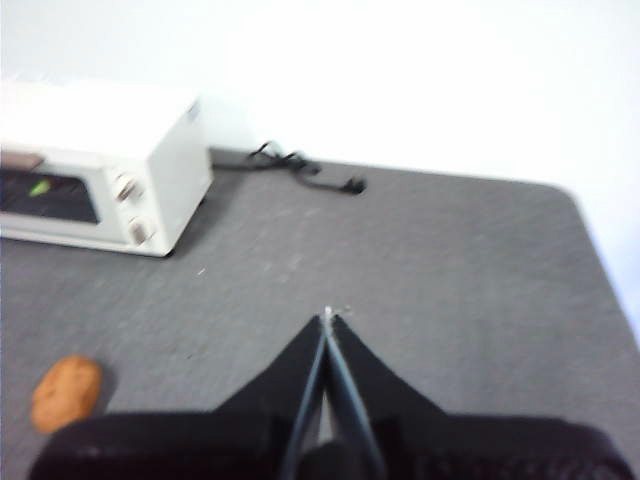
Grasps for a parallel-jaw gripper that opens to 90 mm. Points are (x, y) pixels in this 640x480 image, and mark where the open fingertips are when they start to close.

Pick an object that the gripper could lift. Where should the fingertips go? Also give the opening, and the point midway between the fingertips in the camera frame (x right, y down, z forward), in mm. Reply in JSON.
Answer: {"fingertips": [[31, 427], [105, 371]], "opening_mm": 90, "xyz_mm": [-294, 182, 516]}

